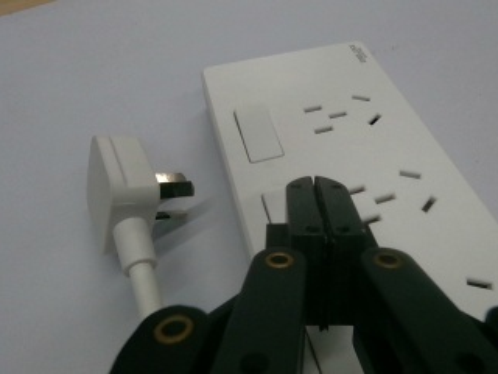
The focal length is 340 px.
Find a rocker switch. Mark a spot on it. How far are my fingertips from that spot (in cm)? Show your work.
Where the fingertips would meet: pixel (307, 209), depth: about 11.4 cm
Rocker switch: pixel (257, 134), depth: about 13.8 cm
Ahead = object depth - fingertip depth = 13.8 - 11.4 = 2.4 cm
Right of the fingertips: about -1.8 cm
Down from the fingertips: about -2.9 cm
Straight-line distance = sqrt(ahead^2 + right^2 + down^2) = sqrt(2.4^2 + (-1.8)^2 + (-2.9)^2) = 4.2 cm
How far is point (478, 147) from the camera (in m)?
0.168
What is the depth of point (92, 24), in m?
0.225
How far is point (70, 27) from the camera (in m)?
0.223
